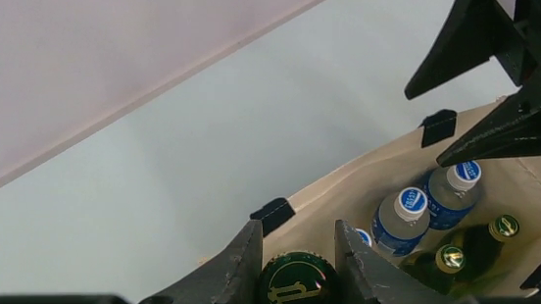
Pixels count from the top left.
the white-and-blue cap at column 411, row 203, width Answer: My estimate is 3.5 centimeters.
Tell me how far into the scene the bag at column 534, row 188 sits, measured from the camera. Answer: Roughly 38.5 centimeters.
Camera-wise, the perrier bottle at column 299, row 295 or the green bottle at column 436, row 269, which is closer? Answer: The closer one is the perrier bottle.
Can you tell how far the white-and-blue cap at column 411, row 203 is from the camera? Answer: Around 39.5 centimeters.
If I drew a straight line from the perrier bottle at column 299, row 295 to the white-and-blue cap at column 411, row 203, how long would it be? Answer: Estimated: 29.9 centimeters.
